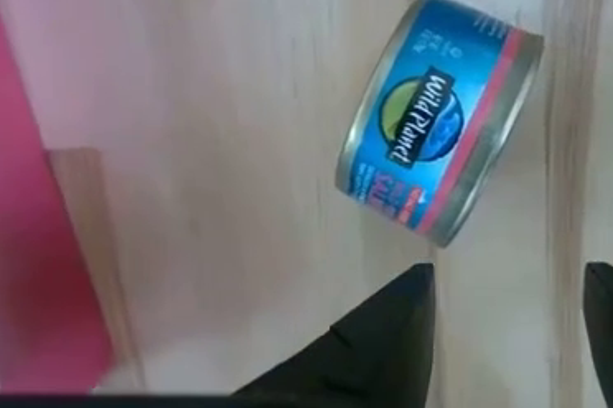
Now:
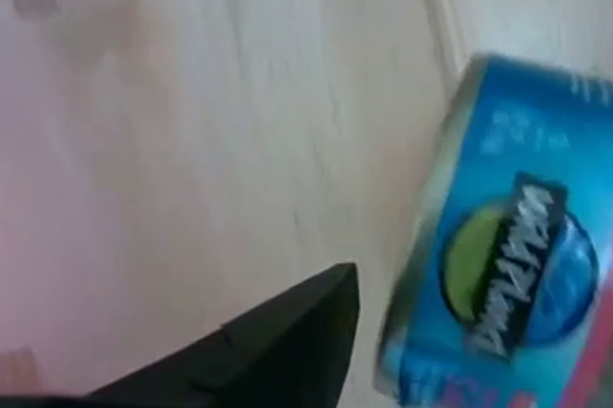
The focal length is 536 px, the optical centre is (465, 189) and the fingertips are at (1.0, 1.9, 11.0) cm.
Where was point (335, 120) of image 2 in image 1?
[329, 24]
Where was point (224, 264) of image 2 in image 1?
[239, 110]
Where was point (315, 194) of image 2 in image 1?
[311, 75]
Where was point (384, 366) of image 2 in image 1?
[343, 165]
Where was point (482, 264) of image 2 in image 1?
[402, 112]
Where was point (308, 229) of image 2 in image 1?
[303, 99]
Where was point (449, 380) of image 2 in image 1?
[377, 176]
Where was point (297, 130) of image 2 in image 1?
[302, 26]
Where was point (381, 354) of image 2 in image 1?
[342, 156]
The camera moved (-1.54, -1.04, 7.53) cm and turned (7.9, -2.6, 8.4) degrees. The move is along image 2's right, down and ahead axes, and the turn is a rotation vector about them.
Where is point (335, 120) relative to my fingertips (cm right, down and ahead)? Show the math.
Same point in image 1: (329, 24)
Lens distortion: small
With the camera's turn undone = (329, 24) rotated by (-7.9, 2.6, -8.4) degrees = (342, 122)
Parallax in x = 342 - 335 = 7 px, too small to triangulate
Depth: about 16.2 cm
Right of the camera = (x - centre x) * depth / focal length = (335 - 465) * 16.2 / 536 = -3.9 cm
Down from the camera = (y - centre y) * depth / focal length = (120 - 189) * 16.2 / 536 = -2.1 cm
From the fingertips = (right, down, depth) - fingertips = (-3.9, -2.1, 16.2) - (1.0, 1.9, 11.0) = (-4.9, -4.0, 5.2) cm
Would the fingertips close on that exact spot? no
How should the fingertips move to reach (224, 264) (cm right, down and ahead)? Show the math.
Same point in image 1: (239, 110)
Lens distortion: small
With the camera's turn undone = (239, 110) rotated by (-7.9, 2.6, -8.4) degrees = (265, 216)
Parallax in y = 216 - 264 = -48 px
Pixels from centre = 216 - 189 = 27 px
Depth = (focal length * move down - pixels from centre * move ahead) / parallax = (536 * (-1.04) - 27 * 7.53) / (-48) = (-557.44 - 203.31) / (-48) = -760.75 / (-48) = 15.8 cm
Right of the camera = (x - centre x) * depth / focal length = (224 - 465) * 15.8 / 536 = -7.1 cm
Down from the camera = (y - centre y) * depth / focal length = (264 - 189) * 15.8 / 536 = 2.2 cm
From the fingertips = (right, down, depth) - fingertips = (-7.1, 2.2, 15.8) - (1.0, 1.9, 11.0) = (-8.1, 0.3, 4.8) cm
Would the fingertips close on that exact spot? no
